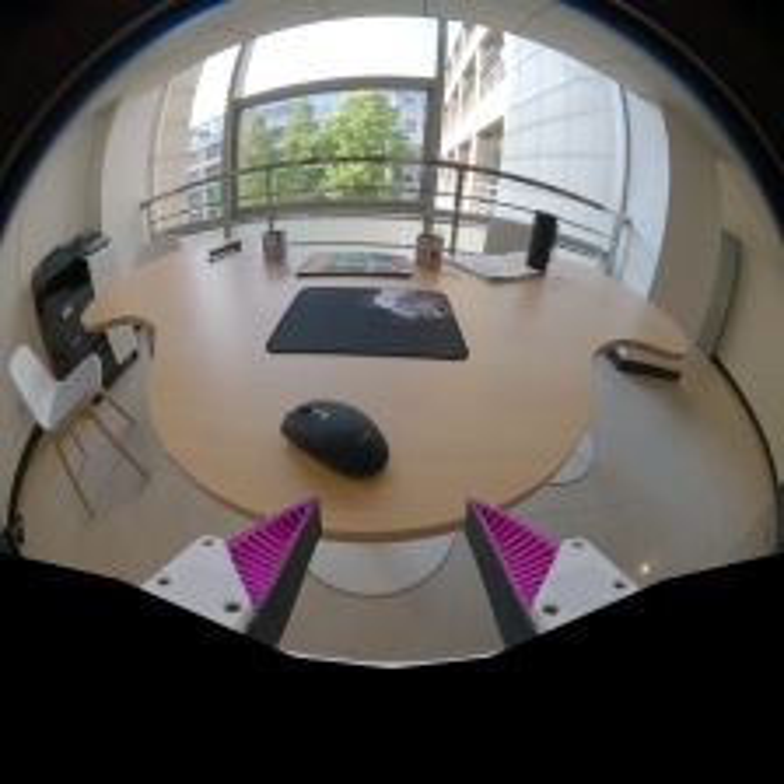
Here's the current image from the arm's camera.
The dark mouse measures 5.4 centimeters across.
